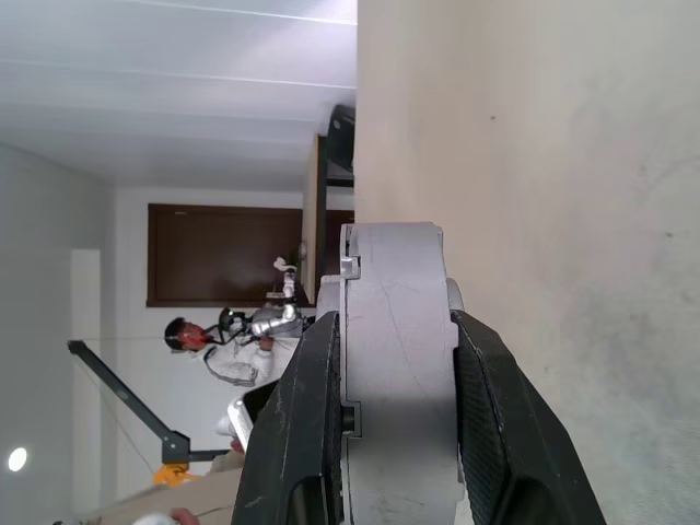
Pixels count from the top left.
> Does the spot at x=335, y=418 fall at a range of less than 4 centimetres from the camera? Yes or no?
no
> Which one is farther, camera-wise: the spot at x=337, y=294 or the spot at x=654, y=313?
the spot at x=654, y=313
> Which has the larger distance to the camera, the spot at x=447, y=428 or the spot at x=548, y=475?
the spot at x=447, y=428
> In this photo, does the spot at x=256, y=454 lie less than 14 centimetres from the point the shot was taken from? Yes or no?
yes
